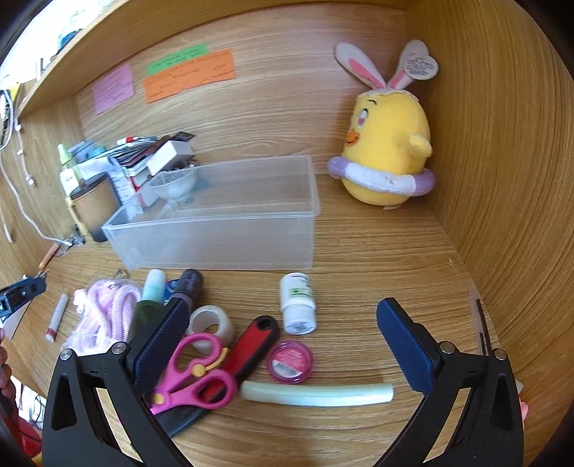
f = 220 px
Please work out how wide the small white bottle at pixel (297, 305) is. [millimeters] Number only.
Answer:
29
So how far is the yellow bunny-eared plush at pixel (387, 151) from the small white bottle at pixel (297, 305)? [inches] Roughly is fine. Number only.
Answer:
8
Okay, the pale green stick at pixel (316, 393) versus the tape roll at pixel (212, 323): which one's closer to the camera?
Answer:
pale green stick
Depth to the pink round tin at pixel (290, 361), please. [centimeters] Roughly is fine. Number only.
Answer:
15
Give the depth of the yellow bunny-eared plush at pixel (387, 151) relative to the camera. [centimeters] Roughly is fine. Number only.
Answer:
23
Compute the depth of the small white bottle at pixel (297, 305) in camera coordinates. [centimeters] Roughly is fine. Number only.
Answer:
17
